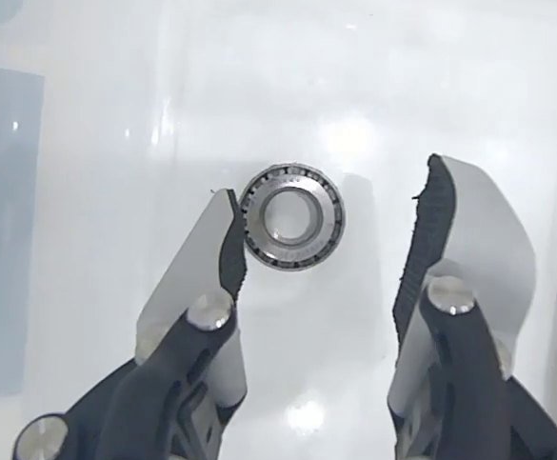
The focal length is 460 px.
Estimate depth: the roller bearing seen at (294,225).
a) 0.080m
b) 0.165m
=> b)
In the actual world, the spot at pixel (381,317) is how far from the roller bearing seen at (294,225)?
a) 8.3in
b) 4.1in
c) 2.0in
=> c)
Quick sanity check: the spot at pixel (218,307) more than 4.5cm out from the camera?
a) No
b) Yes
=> b)
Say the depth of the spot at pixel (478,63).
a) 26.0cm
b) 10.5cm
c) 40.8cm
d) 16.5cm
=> d)
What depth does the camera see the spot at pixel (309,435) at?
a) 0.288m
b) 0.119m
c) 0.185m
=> c)
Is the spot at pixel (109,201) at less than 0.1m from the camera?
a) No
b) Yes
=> a)
